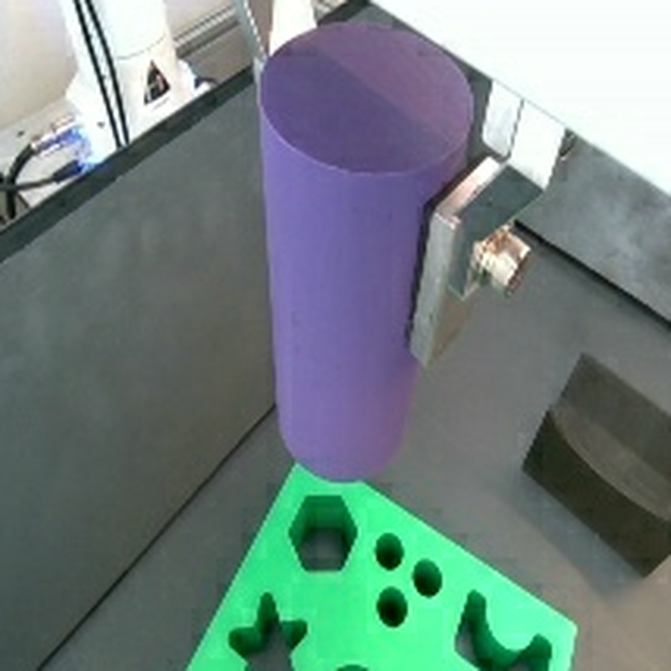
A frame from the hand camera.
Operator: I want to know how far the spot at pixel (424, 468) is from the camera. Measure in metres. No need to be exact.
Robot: 0.46 metres
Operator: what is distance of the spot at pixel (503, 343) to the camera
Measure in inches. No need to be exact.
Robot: 21 inches
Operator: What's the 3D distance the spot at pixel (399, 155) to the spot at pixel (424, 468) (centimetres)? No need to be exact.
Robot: 37 centimetres
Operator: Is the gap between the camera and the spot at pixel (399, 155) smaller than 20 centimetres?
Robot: Yes
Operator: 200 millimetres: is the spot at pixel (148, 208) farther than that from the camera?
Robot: Yes
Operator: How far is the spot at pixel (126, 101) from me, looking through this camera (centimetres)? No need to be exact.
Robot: 56 centimetres
